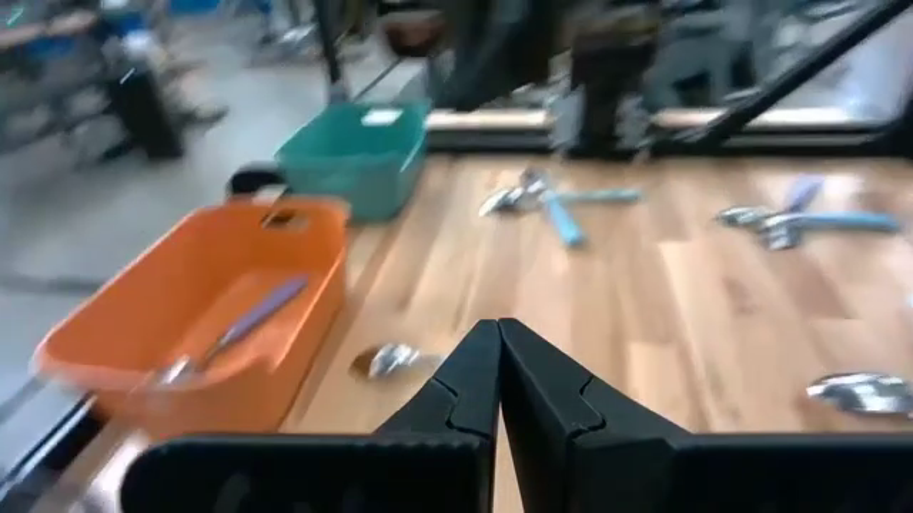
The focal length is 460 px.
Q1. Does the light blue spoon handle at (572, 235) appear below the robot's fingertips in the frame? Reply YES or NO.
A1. NO

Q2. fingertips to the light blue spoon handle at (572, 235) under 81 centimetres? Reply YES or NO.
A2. YES

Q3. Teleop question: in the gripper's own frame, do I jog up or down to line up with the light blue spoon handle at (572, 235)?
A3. Down

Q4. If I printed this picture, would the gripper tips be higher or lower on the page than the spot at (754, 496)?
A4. Higher

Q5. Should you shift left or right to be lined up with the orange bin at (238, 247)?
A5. Left

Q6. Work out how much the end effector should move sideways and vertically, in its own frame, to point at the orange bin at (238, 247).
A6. Left 21.6 centimetres; down 7.9 centimetres

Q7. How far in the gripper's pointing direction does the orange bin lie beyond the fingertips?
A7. 30.9 centimetres

